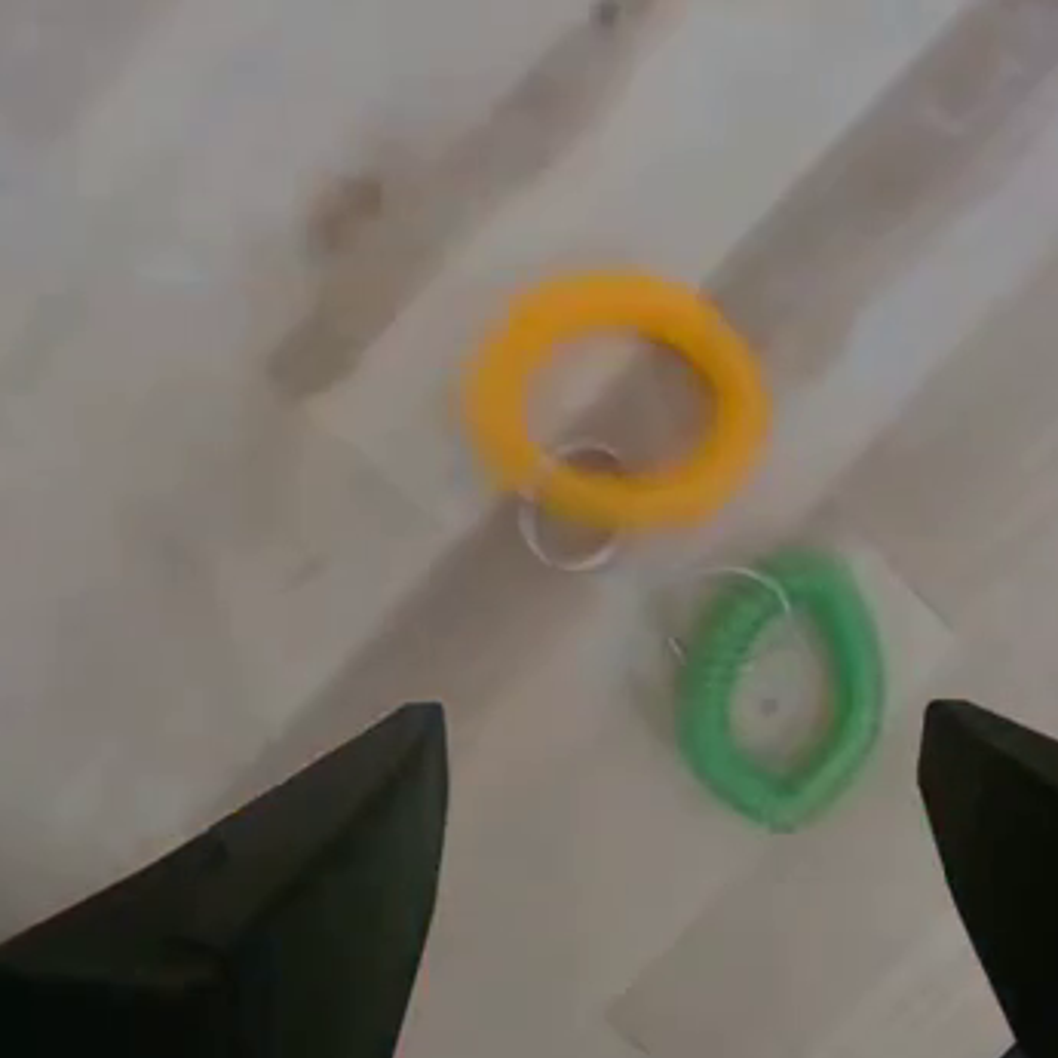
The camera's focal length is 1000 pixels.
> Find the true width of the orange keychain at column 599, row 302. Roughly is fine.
approximately 6 cm
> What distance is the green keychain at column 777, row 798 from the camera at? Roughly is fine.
approximately 22 cm
